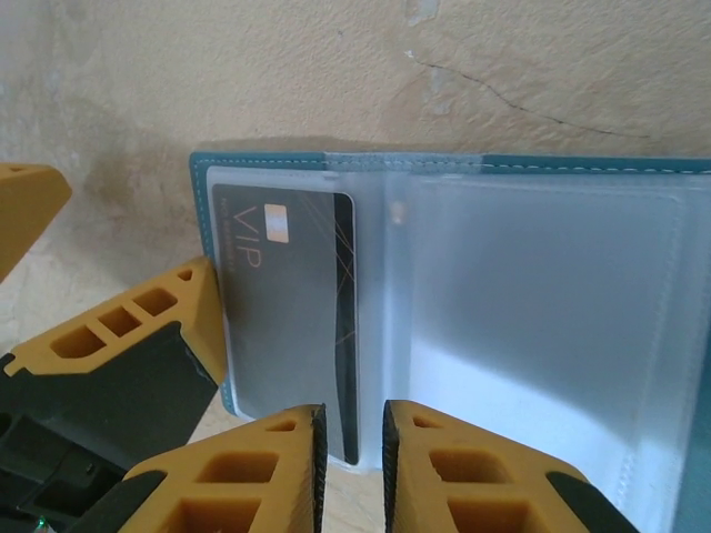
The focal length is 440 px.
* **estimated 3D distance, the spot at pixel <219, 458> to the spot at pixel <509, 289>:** 2.8 inches
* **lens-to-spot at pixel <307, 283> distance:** 5.1 inches
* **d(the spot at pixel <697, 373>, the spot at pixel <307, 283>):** 3.7 inches
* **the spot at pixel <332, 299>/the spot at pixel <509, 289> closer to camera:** The spot at pixel <509, 289>
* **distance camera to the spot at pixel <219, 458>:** 2.8 inches
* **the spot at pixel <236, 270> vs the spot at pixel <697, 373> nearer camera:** The spot at pixel <697, 373>
